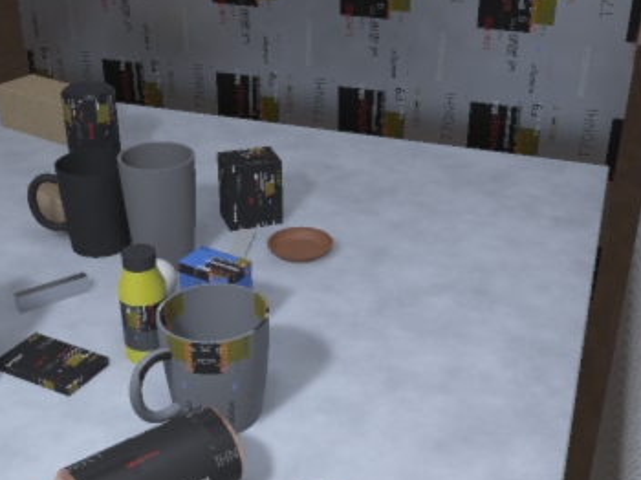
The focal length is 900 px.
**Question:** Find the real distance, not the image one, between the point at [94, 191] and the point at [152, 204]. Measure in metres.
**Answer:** 0.079

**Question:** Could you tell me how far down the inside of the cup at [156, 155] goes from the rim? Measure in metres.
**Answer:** 0.116

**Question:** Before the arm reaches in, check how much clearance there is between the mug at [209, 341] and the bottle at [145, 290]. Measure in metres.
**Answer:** 0.049

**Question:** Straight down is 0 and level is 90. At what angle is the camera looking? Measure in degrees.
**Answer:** 62

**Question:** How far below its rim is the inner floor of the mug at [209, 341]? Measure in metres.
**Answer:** 0.097

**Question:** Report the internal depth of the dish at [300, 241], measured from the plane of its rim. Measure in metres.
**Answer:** 0.011

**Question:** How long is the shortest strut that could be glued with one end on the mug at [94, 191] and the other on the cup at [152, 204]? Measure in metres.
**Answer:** 0.009

